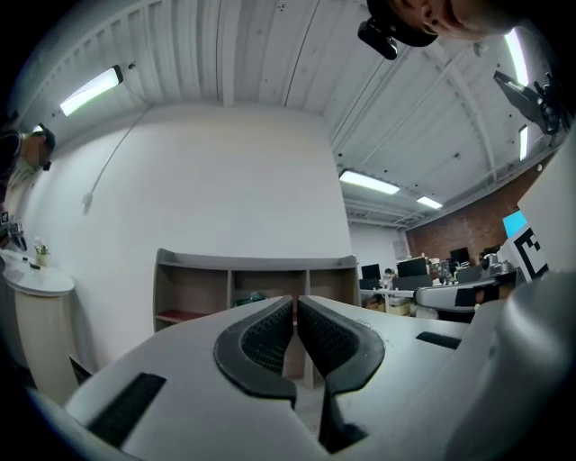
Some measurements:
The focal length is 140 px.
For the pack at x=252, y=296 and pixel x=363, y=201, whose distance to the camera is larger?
Pixel x=363, y=201
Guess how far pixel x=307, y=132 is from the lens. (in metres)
Approximately 1.086 metres
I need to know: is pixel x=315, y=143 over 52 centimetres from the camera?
Yes
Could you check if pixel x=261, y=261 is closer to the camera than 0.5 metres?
No
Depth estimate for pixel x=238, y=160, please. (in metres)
Approximately 0.797 metres
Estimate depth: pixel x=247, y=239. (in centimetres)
Approximately 65.7 centimetres
